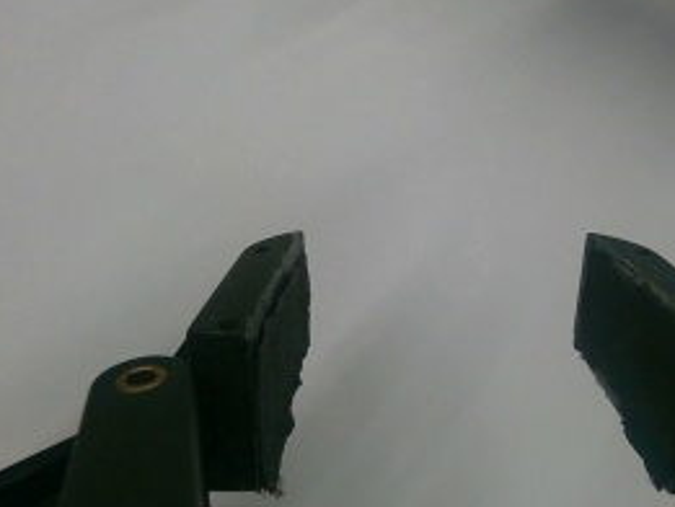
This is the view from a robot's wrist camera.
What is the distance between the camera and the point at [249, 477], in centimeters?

I'd estimate 7.5 cm.

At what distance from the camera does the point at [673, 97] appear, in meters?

Close to 0.284 m.

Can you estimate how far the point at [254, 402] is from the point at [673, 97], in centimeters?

Roughly 30.4 cm in a straight line.

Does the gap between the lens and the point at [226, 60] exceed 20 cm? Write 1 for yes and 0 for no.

1

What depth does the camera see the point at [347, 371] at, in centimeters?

The depth is 19.3 cm.

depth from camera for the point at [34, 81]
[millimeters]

About 248 mm from the camera.

